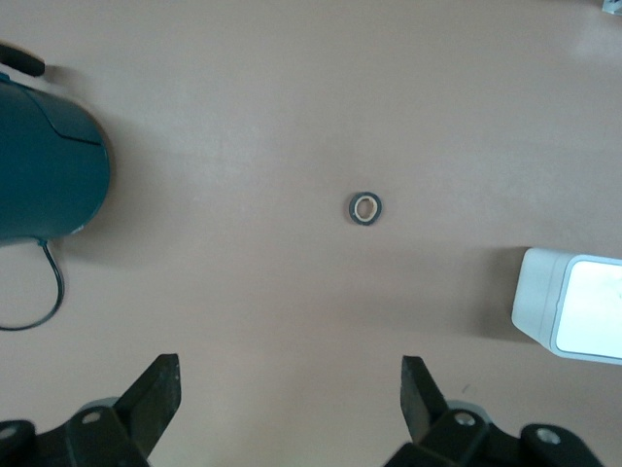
Query: Camera distance of pixel 93,157?
Result: About 55.2 cm
Query: Along the viewing direction, how far away is the tape roll? (Use "skip" if it's out of view.)
Result: About 62.2 cm
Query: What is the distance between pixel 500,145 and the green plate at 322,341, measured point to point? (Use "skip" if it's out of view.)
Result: skip
